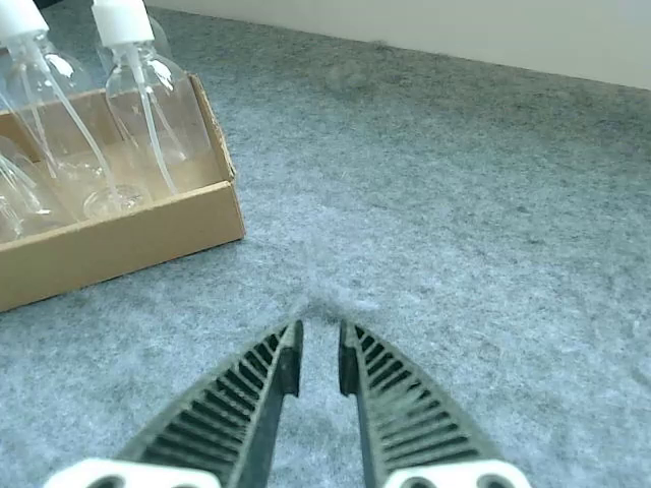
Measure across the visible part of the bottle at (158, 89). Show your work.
Real size ~ 4.0 cm
Opposite edges: (109, 106), (188, 79)
Size in pixels = sqrt((188 - 109)**2 + (106 - 79)**2) = 83 px
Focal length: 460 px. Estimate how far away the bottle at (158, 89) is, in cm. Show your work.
Depth = focal length * real size / size in pixels = 460 * 4.0 / 83 = 22.2 cm
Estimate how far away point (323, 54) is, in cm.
44.0
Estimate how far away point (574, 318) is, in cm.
21.8
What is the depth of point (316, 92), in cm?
38.9
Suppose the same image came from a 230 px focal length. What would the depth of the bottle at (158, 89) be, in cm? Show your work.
Depth = focal length * real size / size in pixels = 230 * 4.0 / 83 = 11.1 cm
